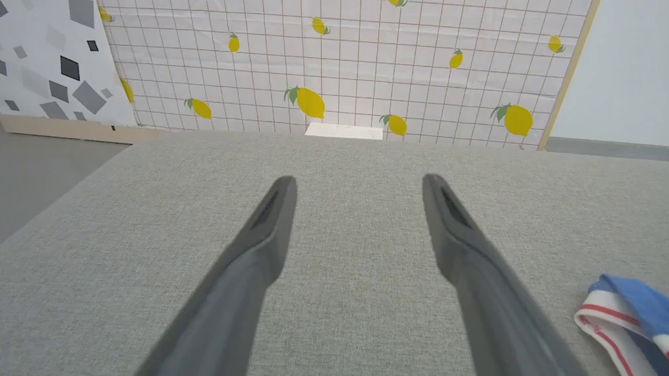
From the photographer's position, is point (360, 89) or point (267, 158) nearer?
point (267, 158)

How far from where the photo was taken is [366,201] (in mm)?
311

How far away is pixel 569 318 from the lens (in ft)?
0.694

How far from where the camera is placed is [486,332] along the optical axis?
2.61 inches

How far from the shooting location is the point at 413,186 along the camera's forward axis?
331 mm

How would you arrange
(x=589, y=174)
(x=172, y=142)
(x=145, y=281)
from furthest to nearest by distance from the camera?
1. (x=172, y=142)
2. (x=589, y=174)
3. (x=145, y=281)

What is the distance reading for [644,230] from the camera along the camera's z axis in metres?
0.277

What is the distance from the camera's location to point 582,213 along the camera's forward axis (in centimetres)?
29.7

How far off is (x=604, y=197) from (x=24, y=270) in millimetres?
535

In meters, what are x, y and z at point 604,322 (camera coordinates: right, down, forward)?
(0.178, 0.090, 0.205)

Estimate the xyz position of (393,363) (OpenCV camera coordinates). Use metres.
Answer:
(0.035, 0.103, 0.195)

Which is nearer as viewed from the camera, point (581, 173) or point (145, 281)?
point (145, 281)

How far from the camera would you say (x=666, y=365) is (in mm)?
177

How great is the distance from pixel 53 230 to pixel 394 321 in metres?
0.314

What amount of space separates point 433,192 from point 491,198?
0.810ft

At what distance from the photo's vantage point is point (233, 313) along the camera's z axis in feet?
0.224

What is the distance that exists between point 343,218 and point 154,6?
88.6cm
